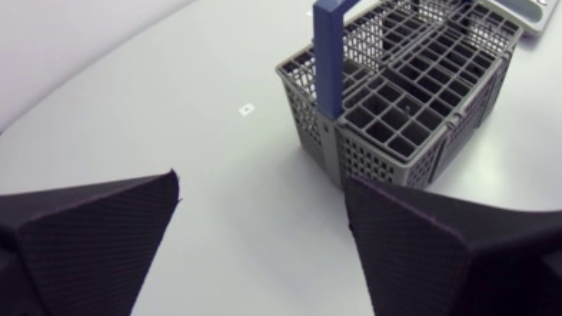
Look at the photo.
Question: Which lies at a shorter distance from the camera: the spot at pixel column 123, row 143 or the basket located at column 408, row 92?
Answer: the basket located at column 408, row 92

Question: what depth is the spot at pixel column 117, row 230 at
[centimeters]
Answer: about 6.9 cm

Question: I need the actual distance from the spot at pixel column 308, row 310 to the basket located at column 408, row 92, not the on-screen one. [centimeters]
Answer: about 21.0 cm

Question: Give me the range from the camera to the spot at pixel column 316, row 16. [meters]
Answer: about 0.178 m

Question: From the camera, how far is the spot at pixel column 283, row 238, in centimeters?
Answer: about 31.8 cm

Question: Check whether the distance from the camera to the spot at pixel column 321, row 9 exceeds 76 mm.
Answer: yes

